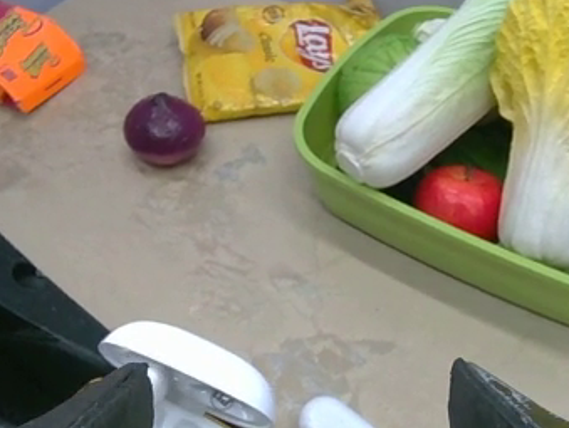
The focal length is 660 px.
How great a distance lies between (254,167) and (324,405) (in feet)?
0.90

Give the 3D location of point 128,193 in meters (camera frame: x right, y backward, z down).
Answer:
(-0.148, -0.638, -0.018)

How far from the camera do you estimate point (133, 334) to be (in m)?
0.18

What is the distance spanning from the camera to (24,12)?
29.64 inches

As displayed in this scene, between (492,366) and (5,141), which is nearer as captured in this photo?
(492,366)

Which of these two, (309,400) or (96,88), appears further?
(96,88)

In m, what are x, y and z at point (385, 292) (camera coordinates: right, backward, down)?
(0.086, -0.562, 0.068)

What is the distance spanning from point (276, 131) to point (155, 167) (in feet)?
0.42

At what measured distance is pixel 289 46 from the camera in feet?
2.45

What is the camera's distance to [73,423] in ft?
0.33

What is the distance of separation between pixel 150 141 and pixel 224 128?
0.309 ft

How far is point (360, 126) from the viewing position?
1.661 ft

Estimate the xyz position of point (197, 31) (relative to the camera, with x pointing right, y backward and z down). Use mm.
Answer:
(-96, -764, -201)

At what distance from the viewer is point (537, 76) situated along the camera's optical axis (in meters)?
0.47

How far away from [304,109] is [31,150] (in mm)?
285

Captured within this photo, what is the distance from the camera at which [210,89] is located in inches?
27.71

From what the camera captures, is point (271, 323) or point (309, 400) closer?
point (309, 400)

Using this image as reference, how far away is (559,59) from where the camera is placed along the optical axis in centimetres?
46.1

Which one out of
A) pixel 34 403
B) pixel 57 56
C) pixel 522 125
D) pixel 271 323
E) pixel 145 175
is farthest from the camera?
pixel 57 56

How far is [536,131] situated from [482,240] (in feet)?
0.28

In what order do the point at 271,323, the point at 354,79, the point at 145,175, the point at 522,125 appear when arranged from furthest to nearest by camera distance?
the point at 145,175 > the point at 354,79 > the point at 271,323 > the point at 522,125

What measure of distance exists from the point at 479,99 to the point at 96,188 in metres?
0.36

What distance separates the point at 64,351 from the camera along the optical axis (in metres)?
0.19
